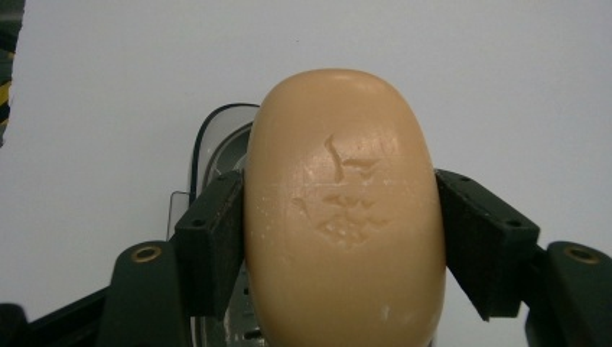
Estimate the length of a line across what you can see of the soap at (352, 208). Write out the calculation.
Physical size ≈ 5.3 cm
Endpoints: (244, 208), (439, 208)
Size in the image = 439 - 244 = 195 px
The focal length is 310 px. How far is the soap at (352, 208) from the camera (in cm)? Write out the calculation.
Distance = focal length · physical size / size in the image = 310 · 5.3 / 195 = 8.4 cm
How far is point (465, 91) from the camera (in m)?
0.242
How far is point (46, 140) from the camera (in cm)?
18.7
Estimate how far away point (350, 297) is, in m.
0.074
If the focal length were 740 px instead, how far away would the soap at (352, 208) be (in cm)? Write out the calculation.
Distance = focal length · physical size / size in the image = 740 · 5.3 / 195 = 20.1 cm
